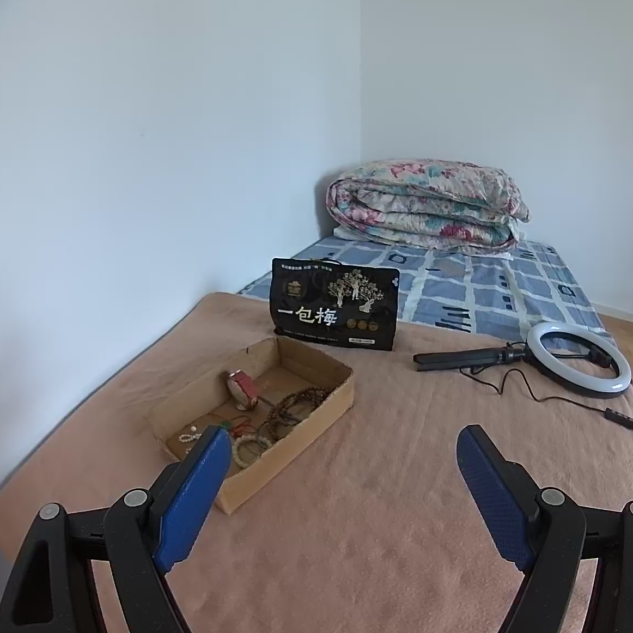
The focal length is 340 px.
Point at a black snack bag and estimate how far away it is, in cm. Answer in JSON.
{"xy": [318, 302], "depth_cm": 60.0}
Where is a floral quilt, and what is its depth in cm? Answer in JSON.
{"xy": [449, 206], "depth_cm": 107.6}
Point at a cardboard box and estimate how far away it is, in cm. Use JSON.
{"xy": [282, 365], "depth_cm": 56.0}
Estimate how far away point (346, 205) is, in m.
1.179
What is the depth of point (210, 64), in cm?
54.1
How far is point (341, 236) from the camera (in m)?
1.259
